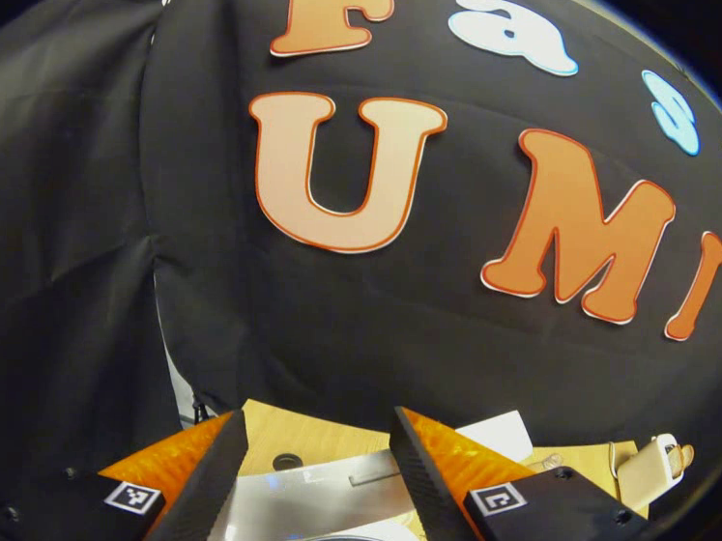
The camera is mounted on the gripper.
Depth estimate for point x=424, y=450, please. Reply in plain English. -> Looks like 10.3 centimeters.
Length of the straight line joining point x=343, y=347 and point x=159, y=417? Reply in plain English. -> About 62.7 centimeters, straight-line.
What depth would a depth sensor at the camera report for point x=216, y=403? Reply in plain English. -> About 78.2 centimeters from the camera.
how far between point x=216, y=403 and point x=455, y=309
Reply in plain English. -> Looks like 76.2 centimeters.
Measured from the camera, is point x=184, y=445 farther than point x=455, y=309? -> Nope
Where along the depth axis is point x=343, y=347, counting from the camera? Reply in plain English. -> About 57.2 centimeters.
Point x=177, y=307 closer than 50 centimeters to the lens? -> Nope
